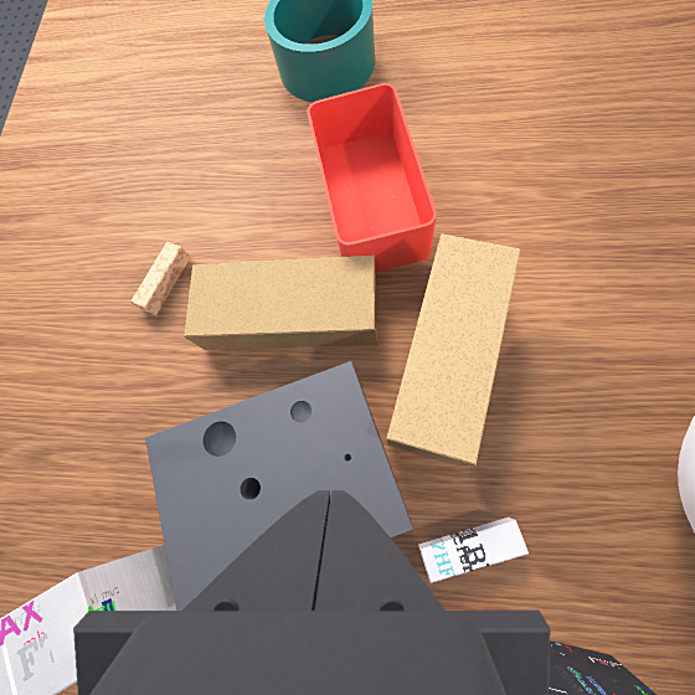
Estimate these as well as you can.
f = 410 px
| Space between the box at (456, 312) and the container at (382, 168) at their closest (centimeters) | 1.6 |
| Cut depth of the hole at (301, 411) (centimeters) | 0.5 |
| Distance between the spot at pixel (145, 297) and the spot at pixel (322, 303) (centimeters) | 14.4 |
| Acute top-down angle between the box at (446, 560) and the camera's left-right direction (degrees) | 16 |
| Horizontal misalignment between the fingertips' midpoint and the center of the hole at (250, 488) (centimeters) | 5.7 |
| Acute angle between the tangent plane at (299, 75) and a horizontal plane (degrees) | 90 |
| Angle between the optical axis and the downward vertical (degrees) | 18 |
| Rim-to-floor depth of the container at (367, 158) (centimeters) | 4.6 |
